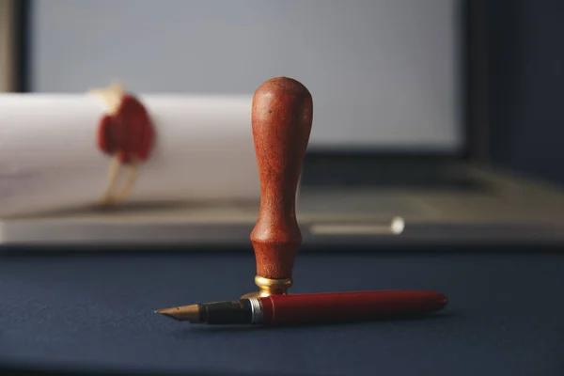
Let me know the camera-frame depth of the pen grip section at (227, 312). about 41 centimeters
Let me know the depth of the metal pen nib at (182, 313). about 40 centimeters
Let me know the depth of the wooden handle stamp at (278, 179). about 46 centimeters
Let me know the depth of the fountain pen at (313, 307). about 42 centimeters
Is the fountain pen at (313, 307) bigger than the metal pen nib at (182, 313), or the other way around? the fountain pen
